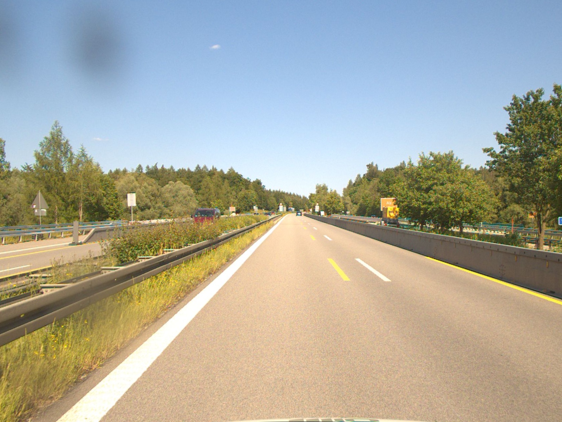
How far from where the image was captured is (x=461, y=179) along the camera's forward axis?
4309 centimetres

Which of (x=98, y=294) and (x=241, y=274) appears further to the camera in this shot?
(x=241, y=274)

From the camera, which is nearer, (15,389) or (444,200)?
(15,389)

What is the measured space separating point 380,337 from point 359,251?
14016 millimetres

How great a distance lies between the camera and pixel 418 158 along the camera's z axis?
4592cm

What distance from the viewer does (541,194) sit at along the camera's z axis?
90.5ft

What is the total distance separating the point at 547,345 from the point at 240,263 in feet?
36.0

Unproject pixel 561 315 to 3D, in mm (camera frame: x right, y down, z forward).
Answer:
(4189, 1483, 8333)

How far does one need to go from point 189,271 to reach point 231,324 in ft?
15.0

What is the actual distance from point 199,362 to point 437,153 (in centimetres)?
4238

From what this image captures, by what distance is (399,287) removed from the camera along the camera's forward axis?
37.1ft

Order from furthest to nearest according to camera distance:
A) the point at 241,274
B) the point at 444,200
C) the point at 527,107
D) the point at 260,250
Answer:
1. the point at 444,200
2. the point at 527,107
3. the point at 260,250
4. the point at 241,274

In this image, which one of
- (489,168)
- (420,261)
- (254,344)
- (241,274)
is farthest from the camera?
(489,168)

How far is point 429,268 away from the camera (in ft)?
50.3

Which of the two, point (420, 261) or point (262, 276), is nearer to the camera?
point (262, 276)

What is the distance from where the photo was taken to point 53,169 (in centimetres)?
5796

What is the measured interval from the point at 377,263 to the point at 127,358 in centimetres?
1164

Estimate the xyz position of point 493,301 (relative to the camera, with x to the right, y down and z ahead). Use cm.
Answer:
(365, 148, 960)

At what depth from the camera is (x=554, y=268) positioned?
10677 mm

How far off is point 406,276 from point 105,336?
8.69 metres

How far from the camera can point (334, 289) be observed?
11118mm

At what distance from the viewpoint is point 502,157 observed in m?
28.5

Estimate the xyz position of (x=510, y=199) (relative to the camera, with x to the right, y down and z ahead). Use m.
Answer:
(12.08, -0.58, 29.46)
